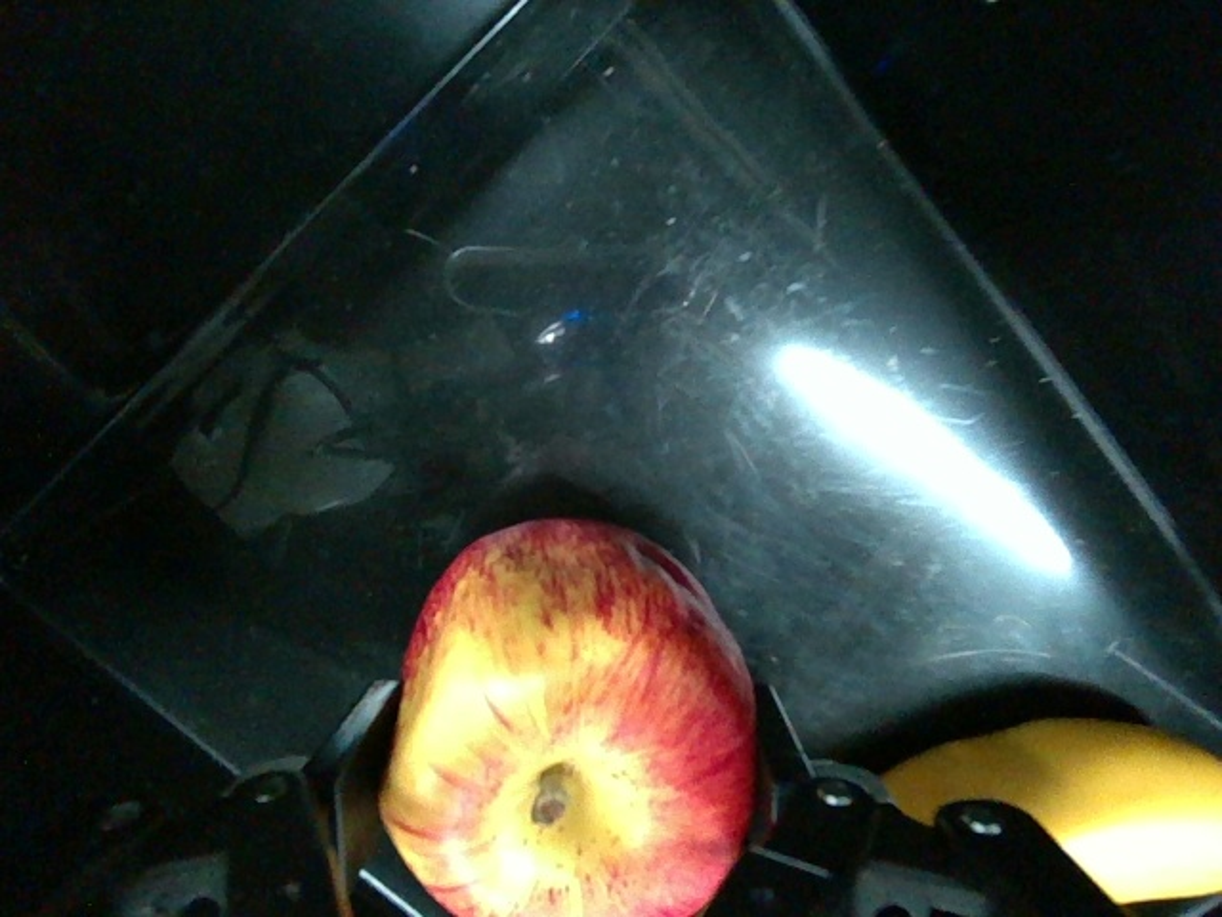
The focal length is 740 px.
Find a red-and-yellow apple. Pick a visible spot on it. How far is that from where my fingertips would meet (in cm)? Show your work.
Where the fingertips would meet: pixel (570, 746), depth ≈ 16.4 cm
Red-and-yellow apple: pixel (569, 774), depth ≈ 12.7 cm
Forward = object depth − fingertip depth = 12.7 − 16.4 = -3.7 cm
Right of the fingertips ≈ 0.2 cm
Down from the fingertips ≈ -0.9 cm
Total distance = √(forward² + right² + down²) = √((-3.7)² + 0.2² + (-0.9)²) = 3.8 cm
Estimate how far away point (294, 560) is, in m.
0.179
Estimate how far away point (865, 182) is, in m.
0.162
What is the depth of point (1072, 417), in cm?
17.6
